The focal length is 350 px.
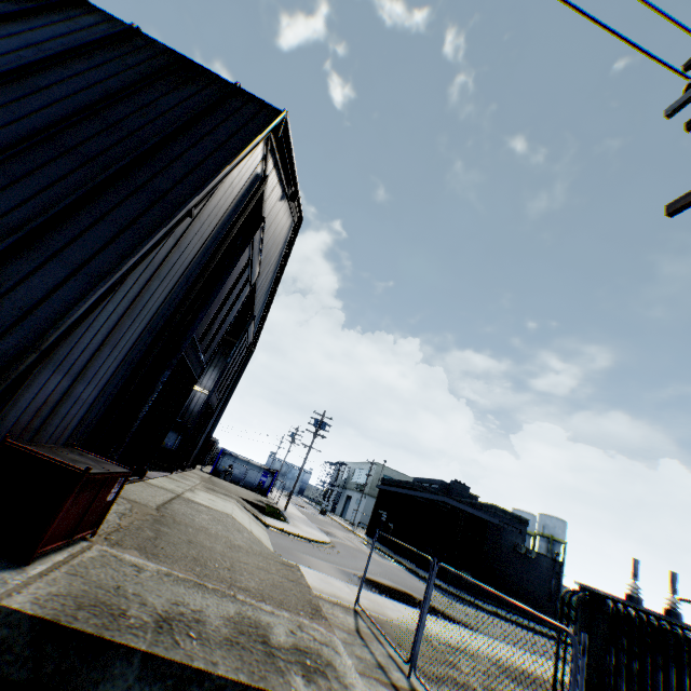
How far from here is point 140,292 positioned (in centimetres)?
734

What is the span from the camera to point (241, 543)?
9.98 meters

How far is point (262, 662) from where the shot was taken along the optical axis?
14.2 feet

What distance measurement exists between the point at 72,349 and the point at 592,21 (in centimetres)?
810

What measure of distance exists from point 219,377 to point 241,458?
21903 millimetres

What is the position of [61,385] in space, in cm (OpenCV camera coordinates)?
(-506, 72, 615)

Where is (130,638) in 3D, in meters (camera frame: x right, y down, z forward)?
(-2.32, 3.16, 3.73)

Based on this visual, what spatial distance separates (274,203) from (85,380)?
1080cm

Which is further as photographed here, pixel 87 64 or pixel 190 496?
pixel 190 496

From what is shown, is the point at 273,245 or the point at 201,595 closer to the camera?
the point at 201,595

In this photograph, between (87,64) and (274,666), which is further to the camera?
(87,64)

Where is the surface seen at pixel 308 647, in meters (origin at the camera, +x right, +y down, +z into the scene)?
(-0.56, 4.57, 5.23)

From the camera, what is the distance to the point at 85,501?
17.0 feet

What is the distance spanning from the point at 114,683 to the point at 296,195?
57.1 feet

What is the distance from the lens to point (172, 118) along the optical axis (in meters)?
8.03

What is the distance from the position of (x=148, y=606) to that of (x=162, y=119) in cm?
936

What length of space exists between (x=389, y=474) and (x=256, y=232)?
168 ft

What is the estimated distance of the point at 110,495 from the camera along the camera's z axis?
19.8 feet

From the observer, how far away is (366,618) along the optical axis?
384 inches

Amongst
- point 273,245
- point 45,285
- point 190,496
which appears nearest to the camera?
point 45,285

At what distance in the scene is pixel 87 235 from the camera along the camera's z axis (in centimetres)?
582

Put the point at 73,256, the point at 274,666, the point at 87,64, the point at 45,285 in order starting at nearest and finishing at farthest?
1. the point at 274,666
2. the point at 45,285
3. the point at 73,256
4. the point at 87,64

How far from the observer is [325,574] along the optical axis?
42.4 feet
